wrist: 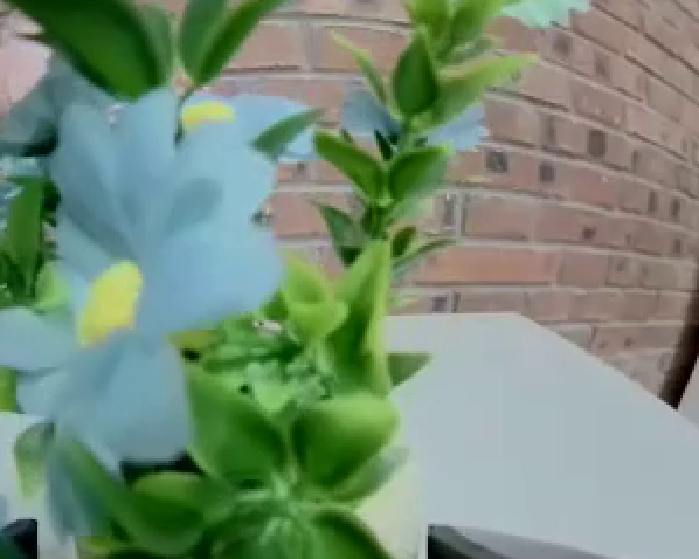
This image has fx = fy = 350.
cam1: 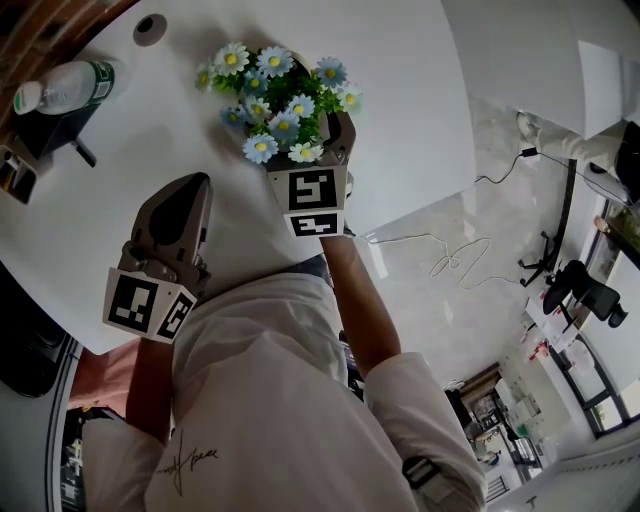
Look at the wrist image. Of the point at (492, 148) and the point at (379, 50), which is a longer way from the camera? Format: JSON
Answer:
{"estimate": "point at (492, 148)"}
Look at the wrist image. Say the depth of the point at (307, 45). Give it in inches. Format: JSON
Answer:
{"estimate_in": 14.0}
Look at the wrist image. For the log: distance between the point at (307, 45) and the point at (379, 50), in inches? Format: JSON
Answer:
{"estimate_in": 3.1}
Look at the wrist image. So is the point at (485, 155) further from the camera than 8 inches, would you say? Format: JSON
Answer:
{"estimate": true}
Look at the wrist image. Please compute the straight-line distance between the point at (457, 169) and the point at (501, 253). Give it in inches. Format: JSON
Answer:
{"estimate_in": 4.8}
